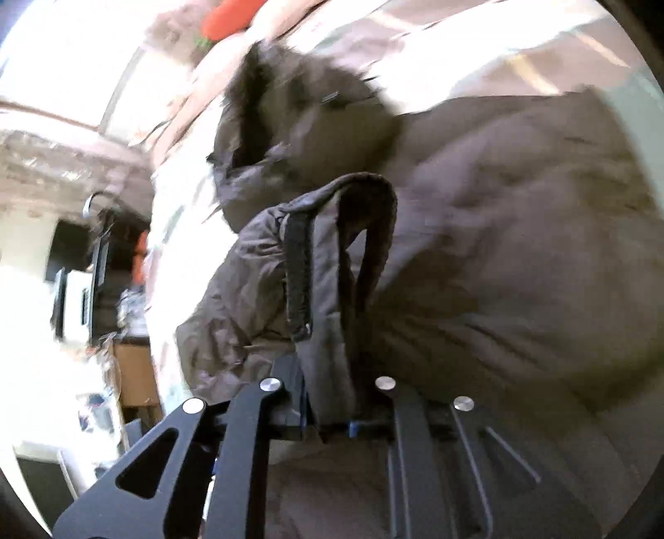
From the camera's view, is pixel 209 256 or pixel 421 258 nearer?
pixel 421 258

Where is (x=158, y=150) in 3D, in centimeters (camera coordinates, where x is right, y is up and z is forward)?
(-72.9, 52.2, 82.6)

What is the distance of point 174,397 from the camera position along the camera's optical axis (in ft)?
1.694

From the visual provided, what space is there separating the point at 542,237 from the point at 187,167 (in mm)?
882

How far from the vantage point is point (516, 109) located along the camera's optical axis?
0.533ft

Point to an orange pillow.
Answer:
(233,17)

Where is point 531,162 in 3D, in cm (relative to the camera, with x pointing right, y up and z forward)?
(17.4, 9.3, 15.2)

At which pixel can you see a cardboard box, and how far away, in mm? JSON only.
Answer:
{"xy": [136, 373], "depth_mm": 983}

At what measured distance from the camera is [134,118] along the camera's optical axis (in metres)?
0.884

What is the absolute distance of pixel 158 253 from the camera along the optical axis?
0.691 metres

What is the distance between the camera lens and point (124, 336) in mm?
1053

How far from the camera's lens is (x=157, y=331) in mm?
622

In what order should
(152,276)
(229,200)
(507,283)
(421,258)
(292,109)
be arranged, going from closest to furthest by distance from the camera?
(507,283)
(421,258)
(292,109)
(229,200)
(152,276)

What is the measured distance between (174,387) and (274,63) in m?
0.707

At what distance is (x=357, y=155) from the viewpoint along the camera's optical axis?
24.7cm

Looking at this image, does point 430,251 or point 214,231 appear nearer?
point 430,251

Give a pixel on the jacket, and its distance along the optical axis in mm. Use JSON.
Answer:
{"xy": [510, 257], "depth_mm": 155}

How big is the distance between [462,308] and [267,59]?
40.3 centimetres

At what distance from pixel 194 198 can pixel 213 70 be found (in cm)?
58.2

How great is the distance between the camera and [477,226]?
0.181m
